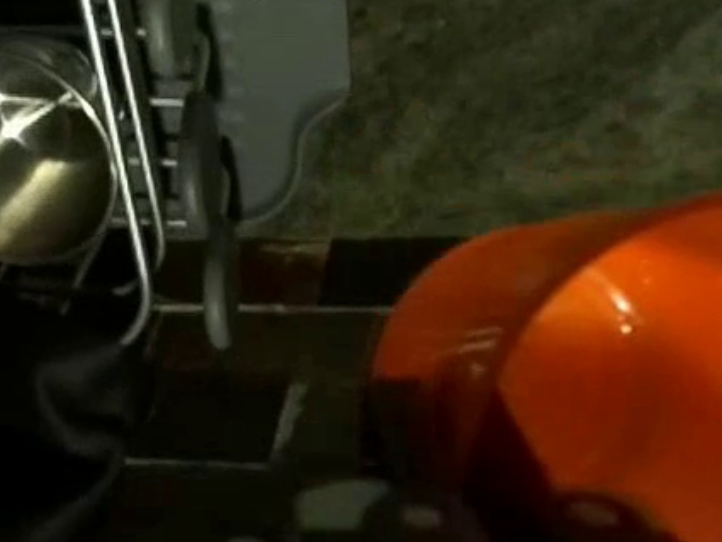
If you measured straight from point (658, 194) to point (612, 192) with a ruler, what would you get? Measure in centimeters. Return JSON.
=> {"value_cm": 1.9}
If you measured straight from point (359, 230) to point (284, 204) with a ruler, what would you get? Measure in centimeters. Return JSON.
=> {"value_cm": 5.2}
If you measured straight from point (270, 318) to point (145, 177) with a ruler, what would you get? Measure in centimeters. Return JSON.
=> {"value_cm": 10.3}
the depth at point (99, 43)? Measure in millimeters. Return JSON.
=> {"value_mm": 443}
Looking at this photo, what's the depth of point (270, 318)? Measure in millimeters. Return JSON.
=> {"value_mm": 556}
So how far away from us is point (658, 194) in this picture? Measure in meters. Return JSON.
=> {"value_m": 0.555}
